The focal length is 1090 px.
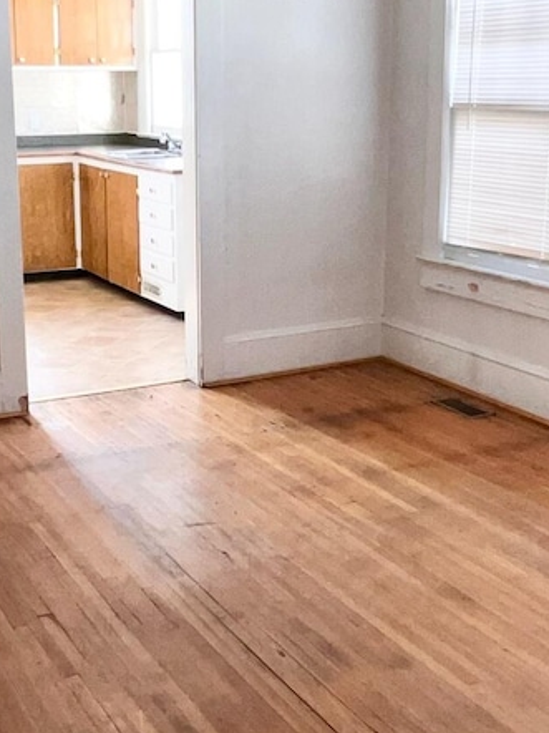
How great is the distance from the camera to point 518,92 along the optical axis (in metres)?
4.90

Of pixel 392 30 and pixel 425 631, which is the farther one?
pixel 392 30

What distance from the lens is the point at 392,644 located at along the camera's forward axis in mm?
3069

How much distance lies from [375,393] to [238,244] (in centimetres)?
102

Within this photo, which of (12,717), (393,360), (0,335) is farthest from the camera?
(393,360)

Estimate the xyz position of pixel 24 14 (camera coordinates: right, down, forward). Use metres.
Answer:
(-1.79, -2.52, 7.71)

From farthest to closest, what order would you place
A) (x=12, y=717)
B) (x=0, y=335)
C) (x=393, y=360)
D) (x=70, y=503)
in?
1. (x=393, y=360)
2. (x=0, y=335)
3. (x=70, y=503)
4. (x=12, y=717)

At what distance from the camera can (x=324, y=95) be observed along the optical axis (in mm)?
5562

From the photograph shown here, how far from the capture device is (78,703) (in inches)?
109

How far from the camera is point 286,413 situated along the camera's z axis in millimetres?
5128

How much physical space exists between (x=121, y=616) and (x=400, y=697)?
0.88 m

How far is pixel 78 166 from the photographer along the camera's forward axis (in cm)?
800

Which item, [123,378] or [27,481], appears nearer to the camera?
[27,481]

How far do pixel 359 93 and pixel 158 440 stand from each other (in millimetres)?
2193

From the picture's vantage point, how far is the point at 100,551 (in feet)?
12.0

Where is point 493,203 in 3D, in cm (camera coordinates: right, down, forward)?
(104, -78, 516)

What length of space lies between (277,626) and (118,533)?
2.80ft

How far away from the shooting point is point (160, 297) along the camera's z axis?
703cm

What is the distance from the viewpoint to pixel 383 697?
9.22ft

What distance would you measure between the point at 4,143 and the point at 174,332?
6.83 ft

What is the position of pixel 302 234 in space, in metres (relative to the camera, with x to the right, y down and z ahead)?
(0.15, -0.69, 5.67)

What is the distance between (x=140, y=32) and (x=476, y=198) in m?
3.85

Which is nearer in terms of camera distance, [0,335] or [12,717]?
[12,717]
